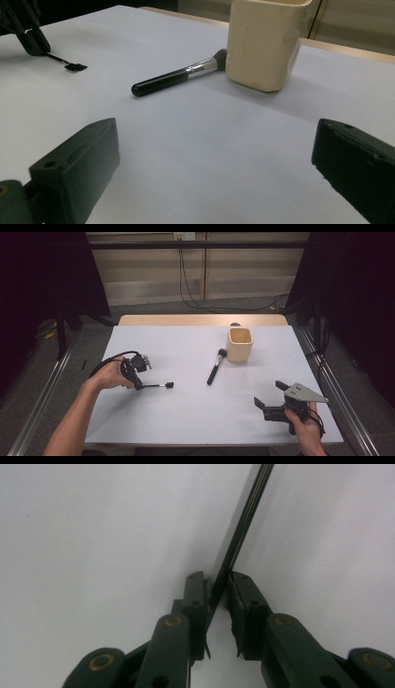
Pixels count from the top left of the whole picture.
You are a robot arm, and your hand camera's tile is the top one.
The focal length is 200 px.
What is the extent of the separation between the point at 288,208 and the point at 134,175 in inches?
5.10

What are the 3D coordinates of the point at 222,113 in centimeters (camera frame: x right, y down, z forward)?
(3.0, 0.2, 24.0)

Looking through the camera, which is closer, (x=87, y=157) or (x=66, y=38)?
(x=87, y=157)

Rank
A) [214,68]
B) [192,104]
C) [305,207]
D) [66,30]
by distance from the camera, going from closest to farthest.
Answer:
[305,207] → [192,104] → [214,68] → [66,30]

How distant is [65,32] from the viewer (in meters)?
0.448

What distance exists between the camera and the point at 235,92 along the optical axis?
0.890ft

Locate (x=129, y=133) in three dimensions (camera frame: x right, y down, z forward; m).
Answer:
(-0.073, 0.023, 0.217)

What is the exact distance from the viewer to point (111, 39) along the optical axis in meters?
0.415

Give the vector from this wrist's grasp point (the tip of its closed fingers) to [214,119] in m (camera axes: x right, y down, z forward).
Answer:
(0.010, 0.003, 0.120)

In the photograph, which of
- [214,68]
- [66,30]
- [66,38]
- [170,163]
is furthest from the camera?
[66,30]

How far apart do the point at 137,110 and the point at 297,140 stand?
182 mm

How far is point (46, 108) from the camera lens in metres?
0.250

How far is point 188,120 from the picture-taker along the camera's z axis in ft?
0.757

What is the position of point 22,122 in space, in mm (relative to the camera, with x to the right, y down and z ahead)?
(-200, 13, 231)

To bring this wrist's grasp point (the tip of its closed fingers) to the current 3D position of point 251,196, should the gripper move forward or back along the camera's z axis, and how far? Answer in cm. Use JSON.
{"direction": "forward", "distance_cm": 5.1}

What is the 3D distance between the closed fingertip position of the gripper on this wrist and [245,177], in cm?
8.8

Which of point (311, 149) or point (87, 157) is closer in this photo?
point (87, 157)

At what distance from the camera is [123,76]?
306 mm

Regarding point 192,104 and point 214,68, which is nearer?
point 192,104

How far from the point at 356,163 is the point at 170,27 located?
46.6 cm

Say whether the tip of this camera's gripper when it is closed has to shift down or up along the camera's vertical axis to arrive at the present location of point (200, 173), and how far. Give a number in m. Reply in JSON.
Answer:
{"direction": "down", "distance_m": 0.049}

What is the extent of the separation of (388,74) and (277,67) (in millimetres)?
205

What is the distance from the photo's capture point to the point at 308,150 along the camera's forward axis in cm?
19.7

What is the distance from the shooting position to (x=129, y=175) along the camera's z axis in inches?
7.04

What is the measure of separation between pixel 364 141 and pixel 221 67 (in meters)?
0.253

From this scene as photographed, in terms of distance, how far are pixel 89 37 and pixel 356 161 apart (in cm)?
48.6

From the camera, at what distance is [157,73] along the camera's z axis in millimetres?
310
